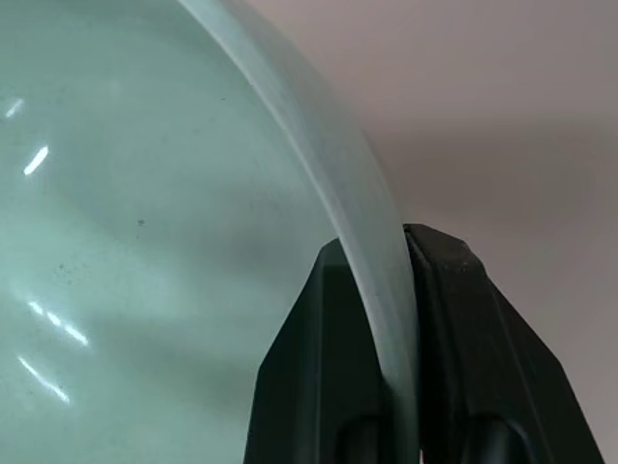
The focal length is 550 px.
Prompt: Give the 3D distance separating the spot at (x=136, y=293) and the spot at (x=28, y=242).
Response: 1.3 in.

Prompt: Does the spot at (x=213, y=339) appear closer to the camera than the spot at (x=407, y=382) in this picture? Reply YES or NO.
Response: NO.

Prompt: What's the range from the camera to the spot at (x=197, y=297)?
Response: 5.5 in.

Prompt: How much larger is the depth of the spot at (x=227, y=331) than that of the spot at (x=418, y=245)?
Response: 2.3 in.

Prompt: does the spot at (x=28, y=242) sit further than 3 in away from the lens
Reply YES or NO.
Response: YES.

